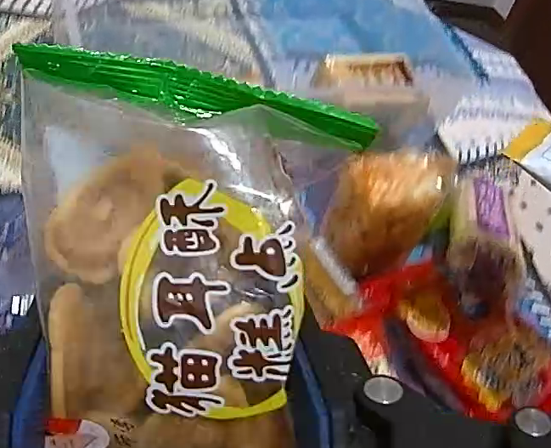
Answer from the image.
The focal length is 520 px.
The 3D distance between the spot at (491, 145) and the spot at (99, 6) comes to 0.336 m.
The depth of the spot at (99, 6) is 0.369 m.
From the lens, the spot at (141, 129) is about 0.099 m away.
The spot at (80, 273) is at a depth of 0.091 m.
